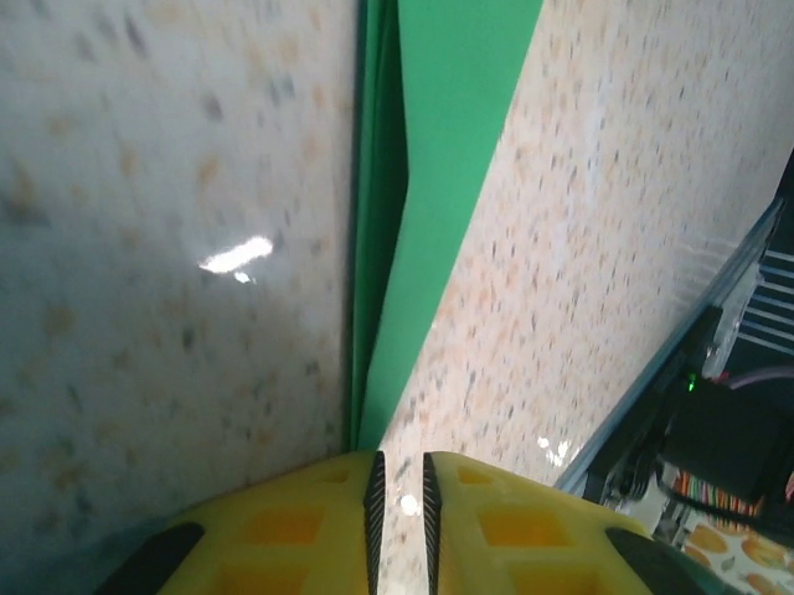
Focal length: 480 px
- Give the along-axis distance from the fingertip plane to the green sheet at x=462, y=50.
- approx. 14 millimeters
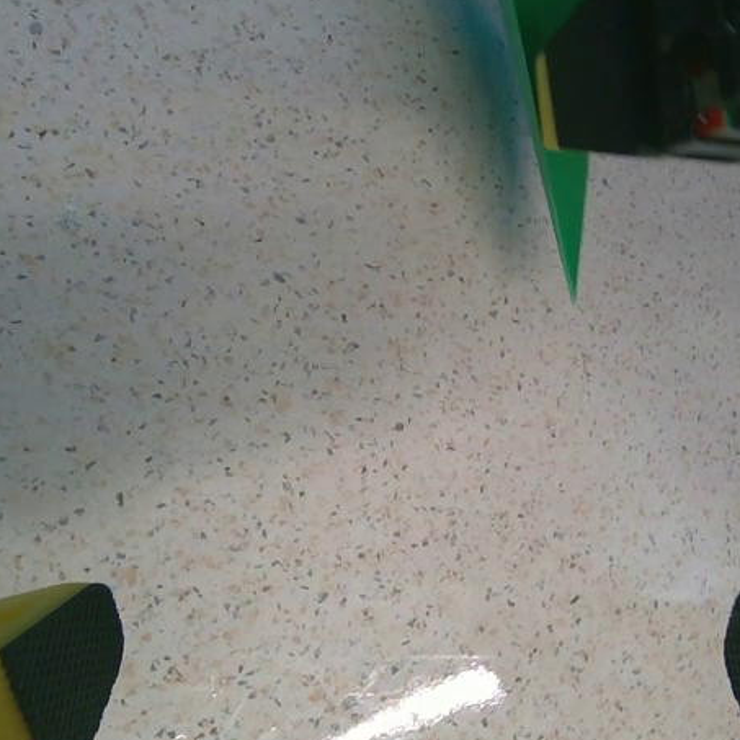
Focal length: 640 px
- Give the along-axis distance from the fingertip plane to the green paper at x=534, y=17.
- approx. 222 millimeters
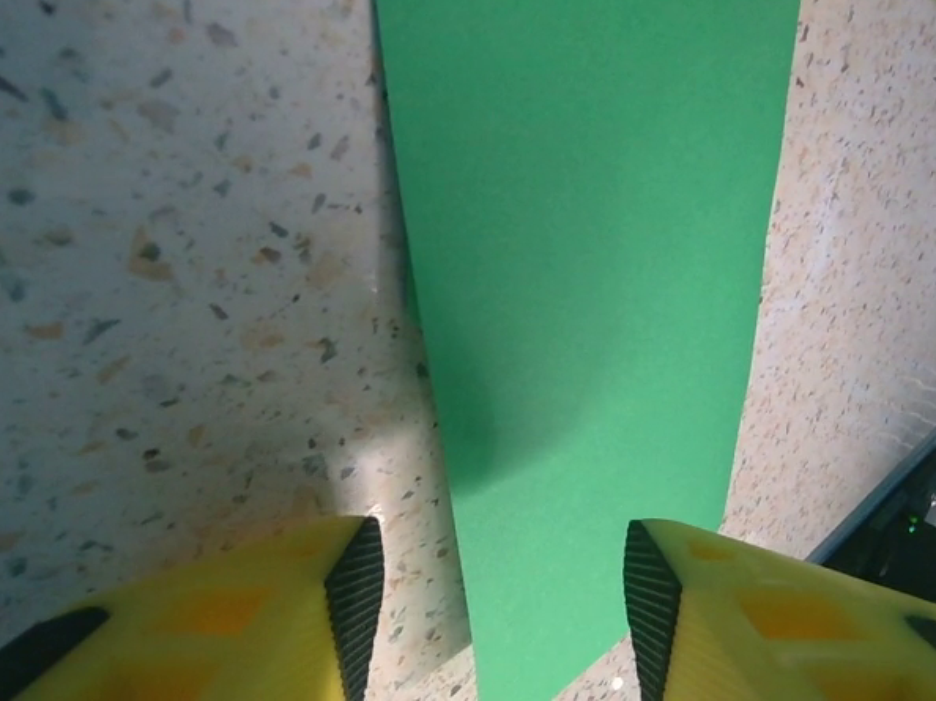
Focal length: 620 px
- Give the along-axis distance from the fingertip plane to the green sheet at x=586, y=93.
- approx. 35 millimeters
